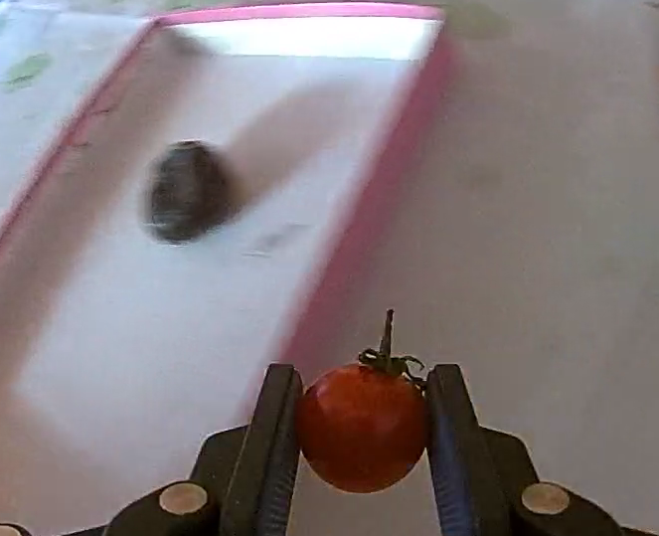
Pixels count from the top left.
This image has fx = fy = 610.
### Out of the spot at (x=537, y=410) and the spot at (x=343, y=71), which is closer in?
The spot at (x=537, y=410)

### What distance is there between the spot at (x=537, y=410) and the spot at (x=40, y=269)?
251 mm

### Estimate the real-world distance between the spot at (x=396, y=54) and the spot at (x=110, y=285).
170 mm

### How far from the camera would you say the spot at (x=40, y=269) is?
299 mm

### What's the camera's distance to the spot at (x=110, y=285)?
272 mm

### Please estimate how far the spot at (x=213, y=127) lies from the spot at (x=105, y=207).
70 mm

